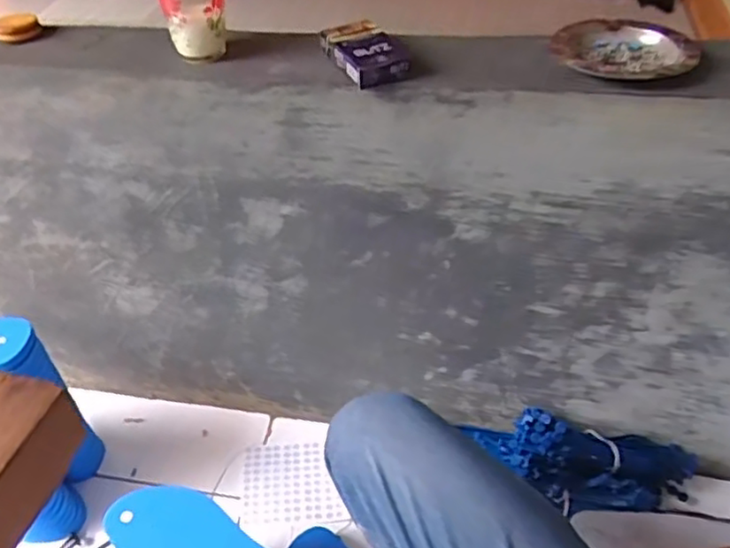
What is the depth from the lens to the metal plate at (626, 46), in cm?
57.4
